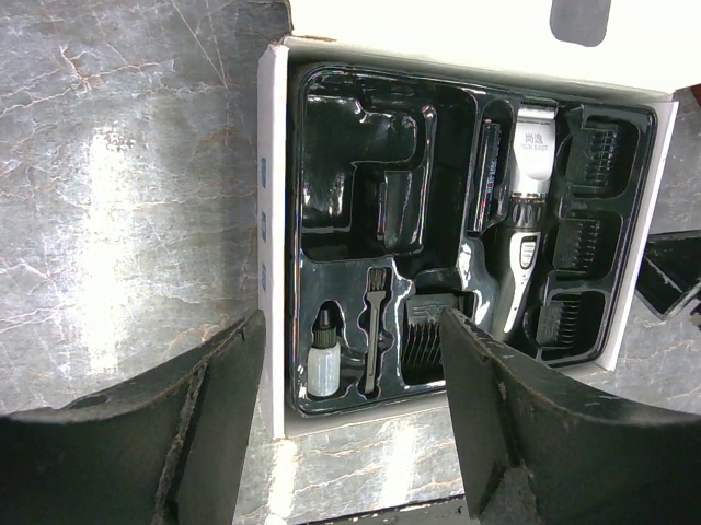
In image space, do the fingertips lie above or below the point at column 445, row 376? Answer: In the photo, the fingertips are above the point at column 445, row 376.
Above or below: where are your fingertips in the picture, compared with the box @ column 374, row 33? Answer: The fingertips appear below the box @ column 374, row 33 in the picture.
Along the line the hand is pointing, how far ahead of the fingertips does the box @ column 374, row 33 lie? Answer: Around 128 mm to go.
